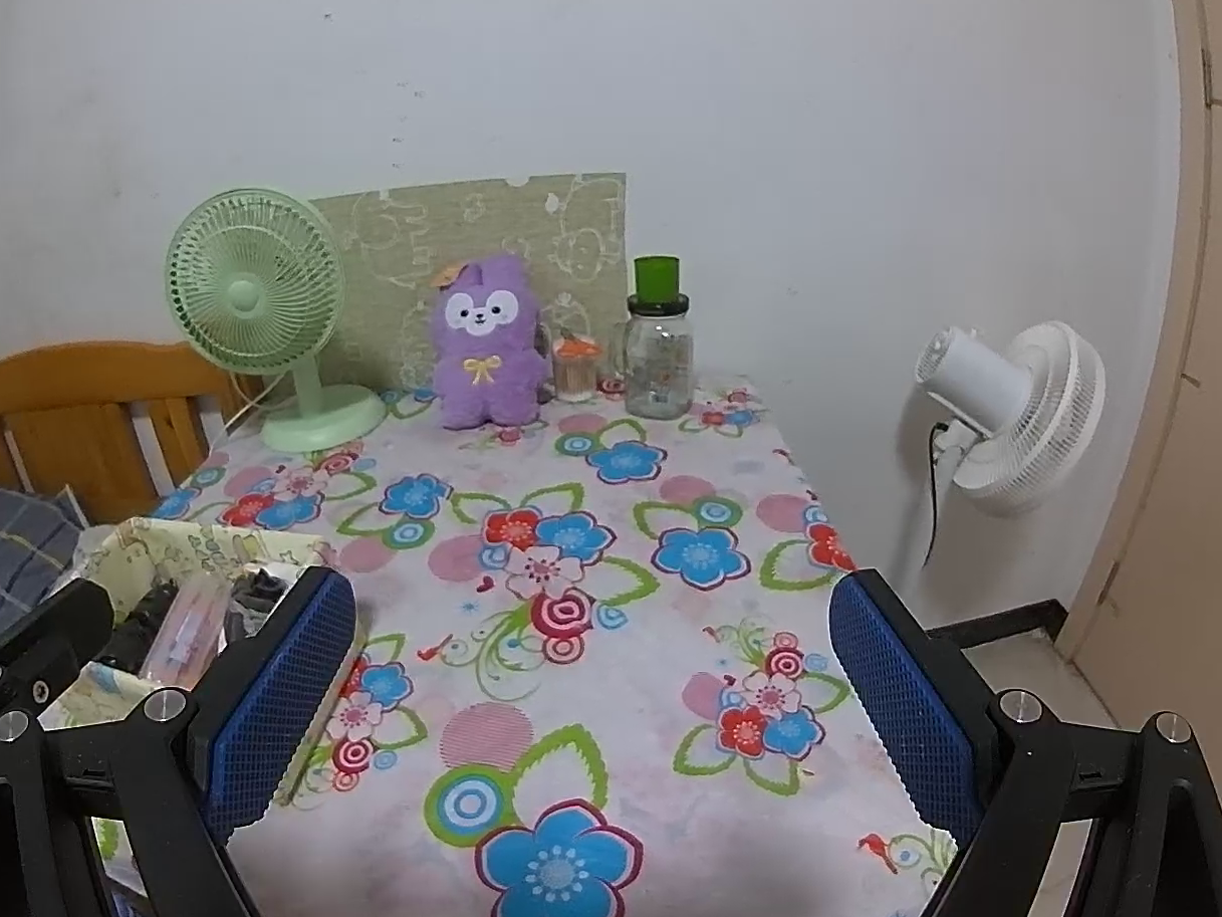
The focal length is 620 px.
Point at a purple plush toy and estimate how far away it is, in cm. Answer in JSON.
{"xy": [492, 370], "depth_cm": 71.8}
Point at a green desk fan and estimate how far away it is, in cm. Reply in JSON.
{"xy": [252, 265], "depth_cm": 57.0}
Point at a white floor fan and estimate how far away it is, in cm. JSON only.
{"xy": [1027, 406], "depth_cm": 66.8}
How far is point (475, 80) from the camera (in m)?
0.704
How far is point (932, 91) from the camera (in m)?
0.703
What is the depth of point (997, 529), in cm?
101.3
